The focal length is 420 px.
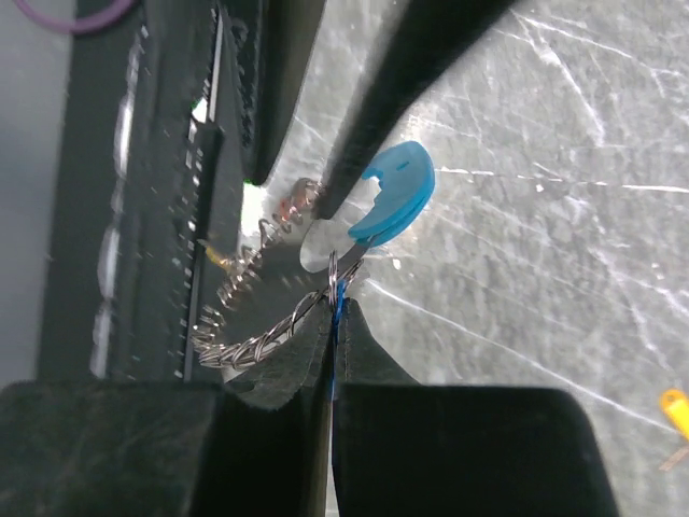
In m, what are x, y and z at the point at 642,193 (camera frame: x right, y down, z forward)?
(0.258, -0.056, 0.373)

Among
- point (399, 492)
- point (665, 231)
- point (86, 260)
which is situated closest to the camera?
point (399, 492)

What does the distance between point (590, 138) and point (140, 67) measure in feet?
1.312

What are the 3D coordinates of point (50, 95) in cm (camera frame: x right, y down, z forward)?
(-25.7, -13.7, 35.7)

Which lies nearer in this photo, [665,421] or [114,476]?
[114,476]

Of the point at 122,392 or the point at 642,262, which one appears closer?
the point at 122,392

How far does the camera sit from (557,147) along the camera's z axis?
0.373 m

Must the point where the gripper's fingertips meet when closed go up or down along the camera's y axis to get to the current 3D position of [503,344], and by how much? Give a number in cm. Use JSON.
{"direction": "down", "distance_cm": 5.6}

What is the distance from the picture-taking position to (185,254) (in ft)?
1.156

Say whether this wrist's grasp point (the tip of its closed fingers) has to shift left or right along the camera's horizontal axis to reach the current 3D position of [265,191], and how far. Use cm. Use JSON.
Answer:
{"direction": "left", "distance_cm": 6.9}

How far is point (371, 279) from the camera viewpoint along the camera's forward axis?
0.357 m

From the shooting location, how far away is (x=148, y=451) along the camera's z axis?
3.1 centimetres

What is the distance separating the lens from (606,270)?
36.5 centimetres

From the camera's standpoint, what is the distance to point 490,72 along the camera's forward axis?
1.234 ft

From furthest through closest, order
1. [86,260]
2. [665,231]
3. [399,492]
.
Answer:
1. [665,231]
2. [86,260]
3. [399,492]

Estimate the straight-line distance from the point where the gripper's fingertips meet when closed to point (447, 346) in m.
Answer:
0.230

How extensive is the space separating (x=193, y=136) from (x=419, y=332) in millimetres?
254

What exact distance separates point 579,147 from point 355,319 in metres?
0.342

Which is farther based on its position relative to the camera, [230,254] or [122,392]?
[230,254]

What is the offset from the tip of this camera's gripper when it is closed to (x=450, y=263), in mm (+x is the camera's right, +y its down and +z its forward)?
(89, -13, 211)

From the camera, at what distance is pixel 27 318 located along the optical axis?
1.117 ft

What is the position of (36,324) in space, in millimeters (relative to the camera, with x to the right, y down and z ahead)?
(-257, 56, 340)

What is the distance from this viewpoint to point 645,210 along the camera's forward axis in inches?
14.62

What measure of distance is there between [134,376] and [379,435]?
366 mm

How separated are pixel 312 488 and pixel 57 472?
51 mm

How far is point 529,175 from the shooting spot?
37.0cm

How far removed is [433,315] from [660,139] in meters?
0.261
